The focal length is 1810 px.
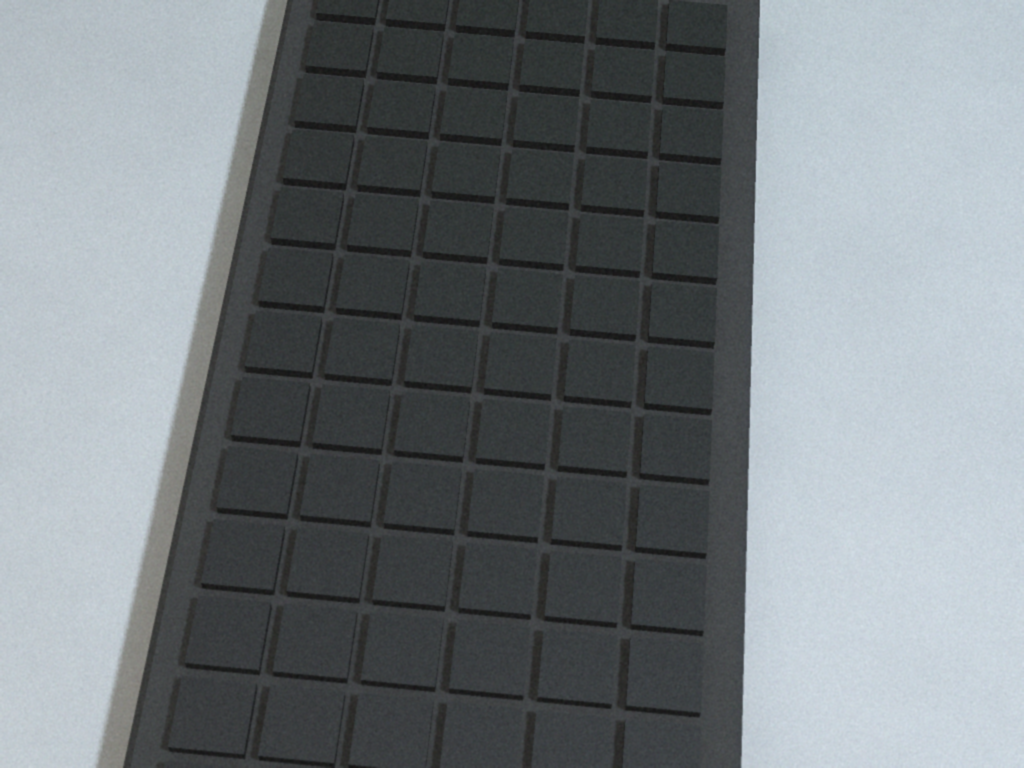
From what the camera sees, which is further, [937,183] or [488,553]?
[937,183]

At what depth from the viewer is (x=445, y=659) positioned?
0.393 meters

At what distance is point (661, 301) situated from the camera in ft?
1.447

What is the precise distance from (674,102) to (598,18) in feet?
0.111

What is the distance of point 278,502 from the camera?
1.341 ft

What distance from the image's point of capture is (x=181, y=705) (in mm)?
382

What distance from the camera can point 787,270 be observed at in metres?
0.468

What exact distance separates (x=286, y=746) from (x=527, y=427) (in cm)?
9.3

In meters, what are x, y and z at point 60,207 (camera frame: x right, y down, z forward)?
(-0.118, -0.046, 0.472)

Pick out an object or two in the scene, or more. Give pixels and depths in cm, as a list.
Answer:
- keyboard [475, 401]: 42.8 cm

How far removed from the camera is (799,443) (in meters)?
0.441

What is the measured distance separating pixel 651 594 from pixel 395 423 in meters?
0.073

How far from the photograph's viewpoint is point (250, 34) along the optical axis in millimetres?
506

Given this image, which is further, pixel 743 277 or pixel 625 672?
pixel 743 277

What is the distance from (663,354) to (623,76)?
0.289 feet

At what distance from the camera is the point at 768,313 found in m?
0.461

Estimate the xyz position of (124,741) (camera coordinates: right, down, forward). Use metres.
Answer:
(-0.085, 0.078, 0.396)
